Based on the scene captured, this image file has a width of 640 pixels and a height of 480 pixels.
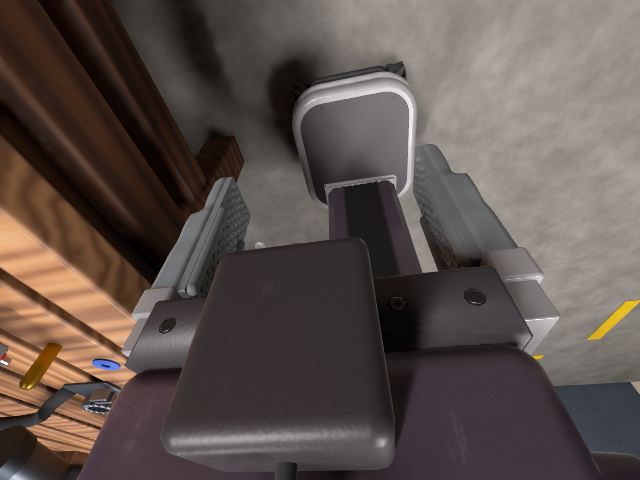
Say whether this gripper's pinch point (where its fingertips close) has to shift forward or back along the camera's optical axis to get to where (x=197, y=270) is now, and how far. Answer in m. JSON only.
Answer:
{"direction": "back", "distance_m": 0.050}

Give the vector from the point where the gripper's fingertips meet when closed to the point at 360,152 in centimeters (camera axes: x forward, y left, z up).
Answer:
(81.2, -13.6, 26.9)

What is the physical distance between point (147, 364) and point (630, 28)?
5.056ft

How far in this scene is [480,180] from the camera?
132.8 cm

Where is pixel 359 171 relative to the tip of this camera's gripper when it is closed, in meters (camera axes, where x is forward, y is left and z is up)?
(0.863, -0.140, 0.217)

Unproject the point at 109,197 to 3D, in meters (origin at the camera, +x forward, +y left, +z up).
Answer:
(0.402, 0.300, 0.061)

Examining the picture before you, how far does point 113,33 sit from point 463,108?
3.684 ft

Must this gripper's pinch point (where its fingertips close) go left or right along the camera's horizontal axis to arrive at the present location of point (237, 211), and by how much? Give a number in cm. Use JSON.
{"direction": "left", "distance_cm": 4.7}

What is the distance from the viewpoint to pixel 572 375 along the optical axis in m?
3.010

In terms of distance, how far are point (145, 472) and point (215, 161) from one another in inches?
42.41

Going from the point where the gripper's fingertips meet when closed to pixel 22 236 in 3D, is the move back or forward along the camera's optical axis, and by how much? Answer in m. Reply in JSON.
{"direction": "forward", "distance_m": 0.120}

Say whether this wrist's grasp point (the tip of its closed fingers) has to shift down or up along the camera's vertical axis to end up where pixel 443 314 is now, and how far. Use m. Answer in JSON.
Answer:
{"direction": "down", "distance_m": 0.048}

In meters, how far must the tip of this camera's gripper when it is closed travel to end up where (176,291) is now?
0.092

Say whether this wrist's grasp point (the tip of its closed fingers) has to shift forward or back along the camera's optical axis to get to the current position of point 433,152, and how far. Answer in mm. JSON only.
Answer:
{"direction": "back", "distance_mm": 25}

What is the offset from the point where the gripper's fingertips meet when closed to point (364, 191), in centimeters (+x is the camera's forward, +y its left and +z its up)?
(84.1, -15.5, 14.1)

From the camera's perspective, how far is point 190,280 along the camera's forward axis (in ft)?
0.334

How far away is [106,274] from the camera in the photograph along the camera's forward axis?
0.351 m

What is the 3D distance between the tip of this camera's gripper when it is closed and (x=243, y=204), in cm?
4.7

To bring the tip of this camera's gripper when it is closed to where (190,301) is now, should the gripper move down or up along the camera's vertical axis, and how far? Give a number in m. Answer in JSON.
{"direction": "down", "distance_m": 0.048}

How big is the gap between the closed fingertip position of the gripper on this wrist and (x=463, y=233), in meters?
0.082
